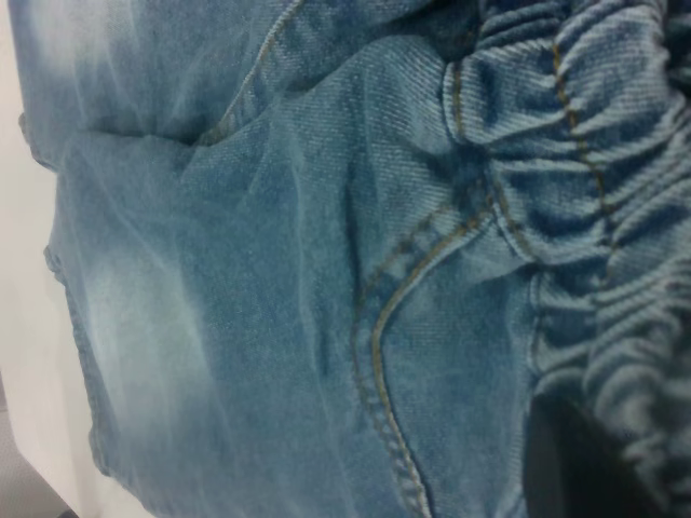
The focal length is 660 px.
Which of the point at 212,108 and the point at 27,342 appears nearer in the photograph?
the point at 212,108

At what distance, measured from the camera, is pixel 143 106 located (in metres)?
0.316

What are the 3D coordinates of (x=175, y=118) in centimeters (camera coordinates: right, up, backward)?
(-7.1, 6.5, -28.8)

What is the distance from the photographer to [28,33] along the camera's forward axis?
1.386 feet

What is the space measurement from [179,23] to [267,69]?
92 millimetres

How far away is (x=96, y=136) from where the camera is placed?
13.65 inches

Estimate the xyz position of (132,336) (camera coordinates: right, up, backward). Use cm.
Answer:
(-11.2, -3.8, -35.9)

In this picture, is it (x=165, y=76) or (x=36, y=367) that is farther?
(x=36, y=367)

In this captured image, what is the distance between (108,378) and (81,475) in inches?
9.38

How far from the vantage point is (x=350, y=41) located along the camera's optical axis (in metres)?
0.174

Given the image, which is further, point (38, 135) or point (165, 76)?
point (38, 135)

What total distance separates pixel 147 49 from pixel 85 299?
166 millimetres

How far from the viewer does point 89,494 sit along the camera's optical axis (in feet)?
1.889

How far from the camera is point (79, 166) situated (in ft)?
1.186

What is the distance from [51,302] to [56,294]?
0.023 m

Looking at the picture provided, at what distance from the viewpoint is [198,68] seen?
26.3cm

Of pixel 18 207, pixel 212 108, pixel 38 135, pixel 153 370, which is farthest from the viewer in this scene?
pixel 18 207

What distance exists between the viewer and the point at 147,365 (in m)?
0.349

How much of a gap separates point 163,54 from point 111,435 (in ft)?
0.805

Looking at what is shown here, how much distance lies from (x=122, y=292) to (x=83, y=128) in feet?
0.325

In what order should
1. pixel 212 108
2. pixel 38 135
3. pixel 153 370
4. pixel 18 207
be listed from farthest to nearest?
pixel 18 207
pixel 38 135
pixel 153 370
pixel 212 108

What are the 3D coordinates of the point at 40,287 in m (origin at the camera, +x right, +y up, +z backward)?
(-0.264, -0.019, -0.586)

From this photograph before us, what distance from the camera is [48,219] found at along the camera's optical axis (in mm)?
528
